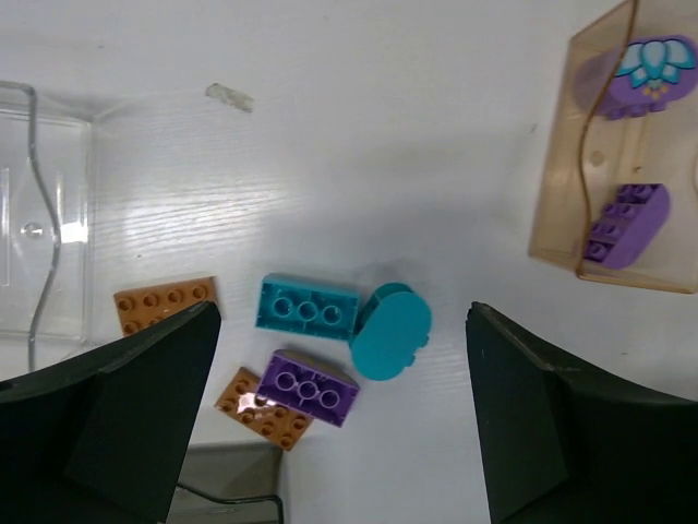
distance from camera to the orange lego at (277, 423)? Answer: 11.8 in, roughly.
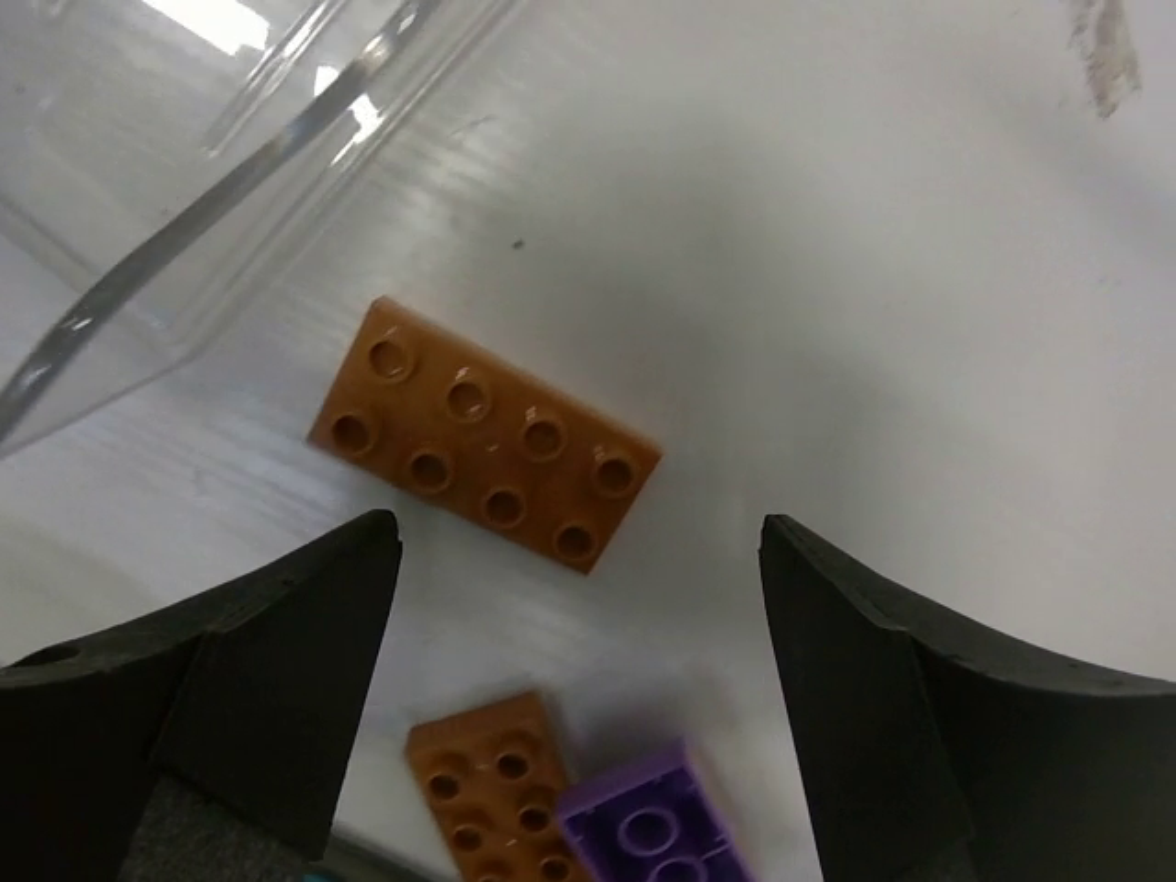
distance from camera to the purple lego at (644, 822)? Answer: 6.3 in, roughly.
